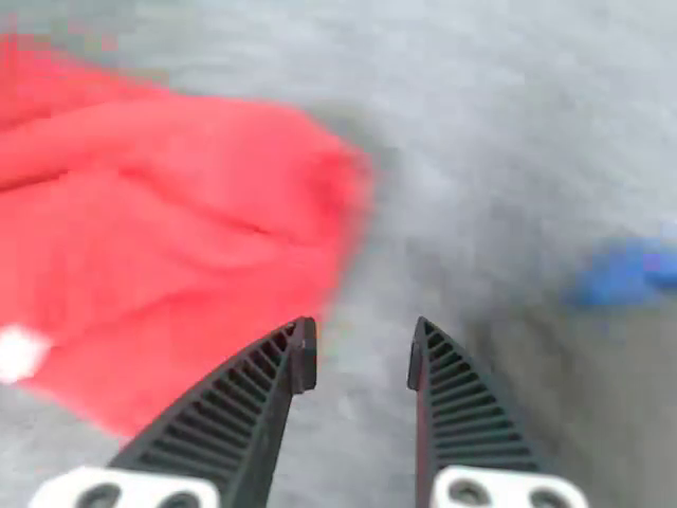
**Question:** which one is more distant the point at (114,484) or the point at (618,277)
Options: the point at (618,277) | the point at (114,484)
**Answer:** the point at (618,277)

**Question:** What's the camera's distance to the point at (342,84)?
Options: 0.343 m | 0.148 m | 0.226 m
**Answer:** 0.226 m

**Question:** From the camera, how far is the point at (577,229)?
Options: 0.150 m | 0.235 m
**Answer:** 0.235 m

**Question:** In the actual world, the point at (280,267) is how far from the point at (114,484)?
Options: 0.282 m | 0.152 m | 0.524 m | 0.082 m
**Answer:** 0.152 m

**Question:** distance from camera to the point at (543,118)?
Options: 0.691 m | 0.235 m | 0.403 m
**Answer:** 0.235 m

